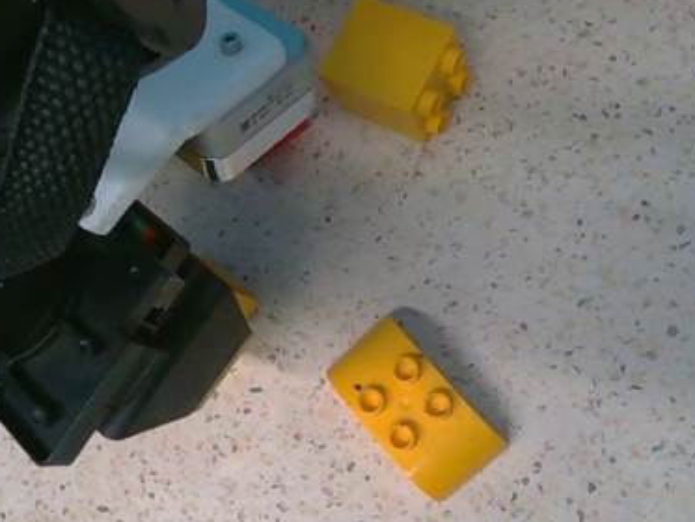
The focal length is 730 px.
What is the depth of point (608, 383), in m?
0.243
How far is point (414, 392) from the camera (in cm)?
24.7
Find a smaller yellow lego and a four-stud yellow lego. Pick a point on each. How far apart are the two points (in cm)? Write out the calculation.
Smaller yellow lego: pixel (395, 68), depth: about 24.8 cm
Four-stud yellow lego: pixel (418, 407), depth: about 24.5 cm
Difference across the image: about 11.5 cm
Depth difference = 24.8 - 24.5 = 0.3 cm
Straight-line distance = sqrt(difference across the image^2 + depth difference^2) = sqrt(11.5^2 + 0.3^2) = 11.5 cm
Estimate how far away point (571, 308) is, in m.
0.249
